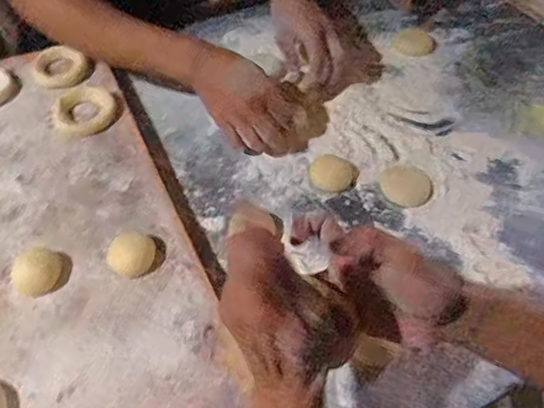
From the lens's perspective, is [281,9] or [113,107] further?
[281,9]

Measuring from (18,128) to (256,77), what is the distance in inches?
11.97

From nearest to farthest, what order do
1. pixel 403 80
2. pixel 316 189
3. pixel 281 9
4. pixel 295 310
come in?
pixel 295 310 < pixel 316 189 < pixel 281 9 < pixel 403 80

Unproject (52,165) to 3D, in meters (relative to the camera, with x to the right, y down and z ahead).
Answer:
(-0.261, -0.046, 0.567)

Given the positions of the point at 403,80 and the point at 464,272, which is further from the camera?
the point at 403,80

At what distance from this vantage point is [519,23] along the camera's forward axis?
0.804m

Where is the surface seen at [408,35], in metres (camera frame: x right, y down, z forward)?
(0.214, -0.267, 0.797)

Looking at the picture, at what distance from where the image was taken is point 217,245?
549mm

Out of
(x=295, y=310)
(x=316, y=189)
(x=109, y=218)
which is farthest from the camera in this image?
(x=316, y=189)

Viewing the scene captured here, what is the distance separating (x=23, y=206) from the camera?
535 mm

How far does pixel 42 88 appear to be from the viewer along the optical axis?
2.055 feet

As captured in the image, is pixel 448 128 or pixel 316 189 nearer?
pixel 316 189

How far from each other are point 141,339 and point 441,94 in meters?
0.520

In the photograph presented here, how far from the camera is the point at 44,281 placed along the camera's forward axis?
0.482 m

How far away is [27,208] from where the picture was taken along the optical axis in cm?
53.5

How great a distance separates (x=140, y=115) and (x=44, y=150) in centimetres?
13.4

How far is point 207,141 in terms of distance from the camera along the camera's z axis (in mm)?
639

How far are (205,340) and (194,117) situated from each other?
31.2 cm

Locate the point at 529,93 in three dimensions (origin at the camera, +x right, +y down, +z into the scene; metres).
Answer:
(0.353, -0.153, 0.715)

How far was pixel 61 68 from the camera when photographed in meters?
0.659

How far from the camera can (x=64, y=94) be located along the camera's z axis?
61.0cm

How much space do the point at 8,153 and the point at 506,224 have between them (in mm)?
588

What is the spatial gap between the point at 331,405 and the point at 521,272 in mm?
253
